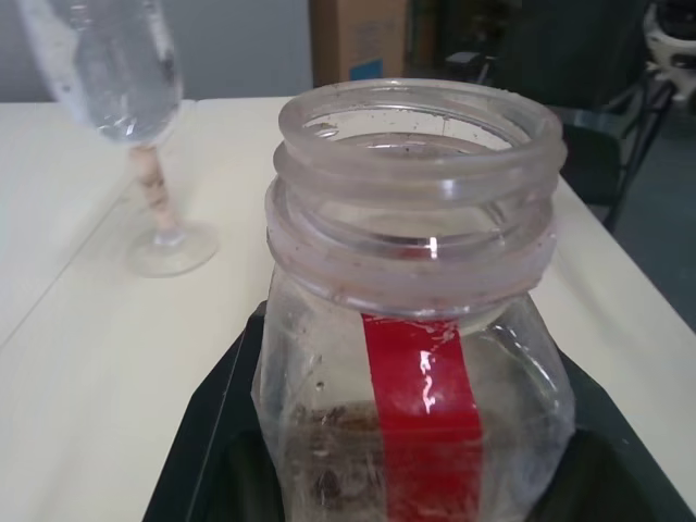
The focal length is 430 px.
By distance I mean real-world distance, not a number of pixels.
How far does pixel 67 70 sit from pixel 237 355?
0.212 metres

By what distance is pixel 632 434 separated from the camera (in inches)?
2.48

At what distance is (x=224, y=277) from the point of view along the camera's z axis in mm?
292

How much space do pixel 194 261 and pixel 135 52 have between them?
13.9 centimetres

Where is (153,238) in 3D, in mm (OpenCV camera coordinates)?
(-150, -18, 327)

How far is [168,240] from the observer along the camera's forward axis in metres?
0.319

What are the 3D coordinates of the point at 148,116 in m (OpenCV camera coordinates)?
(-0.111, -0.081, 0.236)

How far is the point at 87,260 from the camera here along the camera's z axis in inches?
12.23

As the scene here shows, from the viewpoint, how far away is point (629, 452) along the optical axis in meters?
0.061

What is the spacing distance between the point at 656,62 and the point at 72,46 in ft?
1.035

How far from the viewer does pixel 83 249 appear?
32.0 centimetres

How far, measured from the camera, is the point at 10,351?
24.5 centimetres

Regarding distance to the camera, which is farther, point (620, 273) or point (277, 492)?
point (620, 273)

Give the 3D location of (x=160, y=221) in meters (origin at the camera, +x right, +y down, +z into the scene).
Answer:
(-0.134, -0.029, 0.304)

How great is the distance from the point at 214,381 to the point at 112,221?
0.332m

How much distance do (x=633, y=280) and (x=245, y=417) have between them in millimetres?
304

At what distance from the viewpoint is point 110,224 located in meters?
0.344

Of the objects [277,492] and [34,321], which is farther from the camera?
[34,321]

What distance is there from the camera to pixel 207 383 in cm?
6.9

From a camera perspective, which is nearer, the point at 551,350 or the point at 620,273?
the point at 551,350

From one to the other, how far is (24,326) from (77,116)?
5.27 inches
